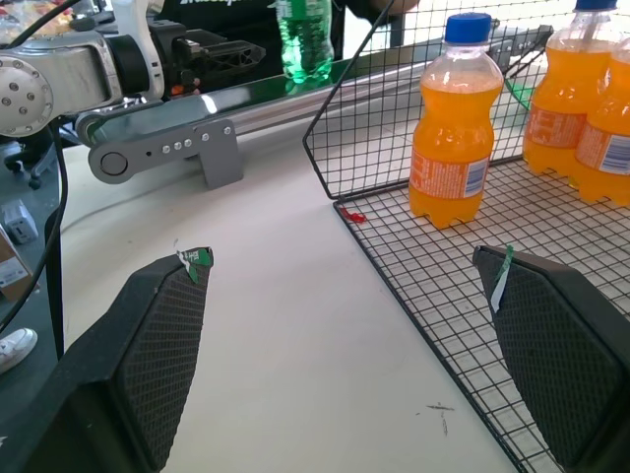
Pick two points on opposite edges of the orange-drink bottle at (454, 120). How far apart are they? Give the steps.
Real size ≈ 5.1 cm
Opposite edges: (422, 115), (492, 126)
Size in pixels = sqrt((492 - 422)^2 + (126 - 115)^2) = 71 px
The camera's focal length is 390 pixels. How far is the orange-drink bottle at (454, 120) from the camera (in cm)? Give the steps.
Depth = focal length * real size / size in pixels = 390 * 5.1 / 71 = 28.0 cm
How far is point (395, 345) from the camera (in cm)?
24.3
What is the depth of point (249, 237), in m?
0.345
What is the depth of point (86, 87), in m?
0.323
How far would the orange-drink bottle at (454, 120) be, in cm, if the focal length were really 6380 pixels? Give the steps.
Depth = focal length * real size / size in pixels = 6380 * 5.1 / 71 = 458.3 cm
